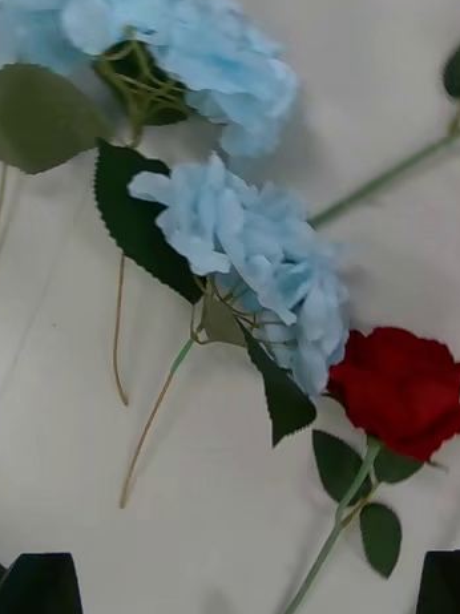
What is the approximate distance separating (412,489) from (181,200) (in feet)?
0.803

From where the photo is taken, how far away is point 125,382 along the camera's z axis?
0.412m

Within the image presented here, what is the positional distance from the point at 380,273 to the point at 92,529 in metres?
0.320

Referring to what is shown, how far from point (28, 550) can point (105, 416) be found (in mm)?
163

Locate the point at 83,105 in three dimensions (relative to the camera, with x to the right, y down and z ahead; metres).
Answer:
(-0.096, -0.132, 0.342)

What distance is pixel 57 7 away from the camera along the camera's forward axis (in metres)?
0.300

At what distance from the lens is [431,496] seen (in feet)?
1.141

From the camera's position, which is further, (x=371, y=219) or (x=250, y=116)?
(x=371, y=219)

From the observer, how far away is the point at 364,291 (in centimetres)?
34.3

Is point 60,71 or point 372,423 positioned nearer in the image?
point 372,423

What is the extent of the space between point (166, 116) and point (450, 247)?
203 millimetres

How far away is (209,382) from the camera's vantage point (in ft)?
1.275

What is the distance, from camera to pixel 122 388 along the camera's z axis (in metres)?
0.414

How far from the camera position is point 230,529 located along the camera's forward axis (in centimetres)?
40.0

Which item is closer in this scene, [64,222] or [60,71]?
[60,71]

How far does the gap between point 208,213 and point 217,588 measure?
0.991ft

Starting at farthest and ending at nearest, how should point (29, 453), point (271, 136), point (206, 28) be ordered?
1. point (29, 453)
2. point (271, 136)
3. point (206, 28)

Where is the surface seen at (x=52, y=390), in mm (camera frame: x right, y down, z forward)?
(-148, 69, 436)

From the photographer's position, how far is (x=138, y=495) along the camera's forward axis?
16.66 inches

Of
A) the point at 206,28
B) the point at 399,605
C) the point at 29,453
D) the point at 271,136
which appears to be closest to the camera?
the point at 206,28

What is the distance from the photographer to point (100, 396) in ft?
1.384

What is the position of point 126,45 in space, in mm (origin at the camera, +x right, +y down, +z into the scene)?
(-58, -148, 295)

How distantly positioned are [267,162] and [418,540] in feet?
0.911
